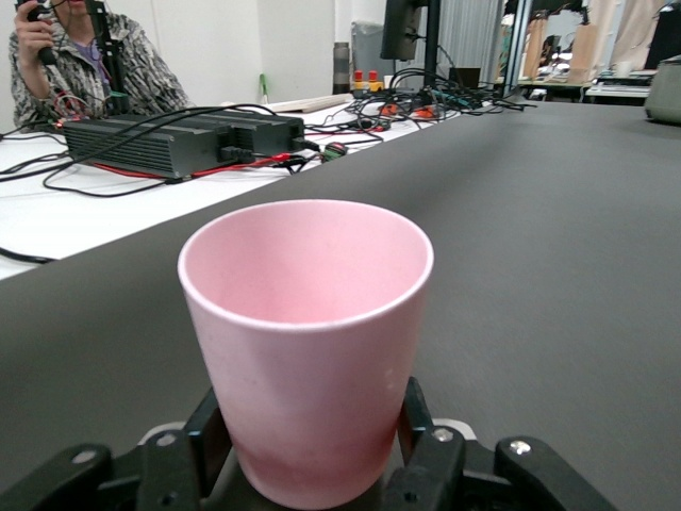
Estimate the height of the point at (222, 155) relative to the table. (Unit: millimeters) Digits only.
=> 18
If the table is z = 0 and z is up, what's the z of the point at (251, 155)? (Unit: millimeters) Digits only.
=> 18
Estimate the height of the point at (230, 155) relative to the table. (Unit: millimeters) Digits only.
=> 18
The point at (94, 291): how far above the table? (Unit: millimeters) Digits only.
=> 0
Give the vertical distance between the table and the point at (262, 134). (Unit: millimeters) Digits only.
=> 42
